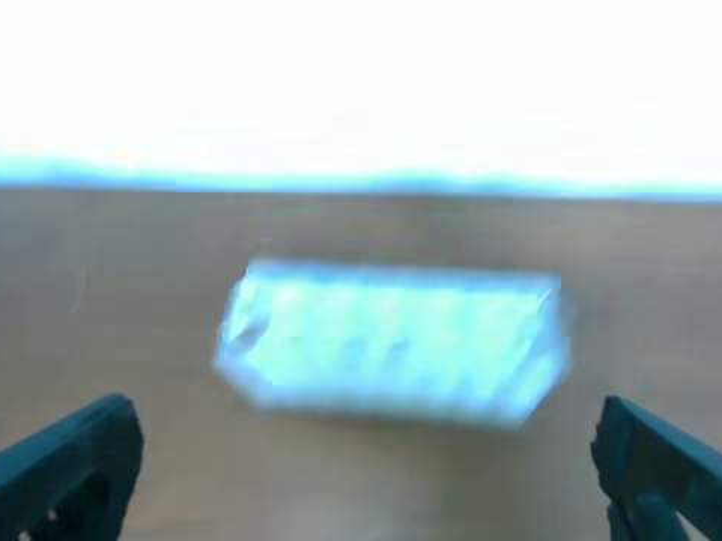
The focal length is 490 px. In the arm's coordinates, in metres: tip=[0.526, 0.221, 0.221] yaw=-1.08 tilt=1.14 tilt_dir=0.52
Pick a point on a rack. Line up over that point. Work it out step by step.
Rack: at (391, 344)
Spot straight below the gripper: (414, 519)
Gap right in the image ≈ -0.008 m
Gap up in the image ≈ 0.077 m
Image right, in the arm's axes = (cos(yaw), sin(yaw)) = (cos(-1.08), sin(-1.08)) = (0.471, -0.882)
Image up, in the arm's axes = (-sin(yaw), cos(yaw)) = (0.882, 0.471)
Move = gap right × image right + gap up × image up = -0.008 × (0.471, -0.882) + 0.077 × (0.882, 0.471) = (0.064, 0.043) m
Target = tip + move = (0.526, 0.221) + (0.064, 0.043) = (0.590, 0.264) m
Length of the move = √(0.064² + 0.043²) = 0.077 m
Lined up before moving (within 0.02 m)? 0.077 ≥ 0.02, so no
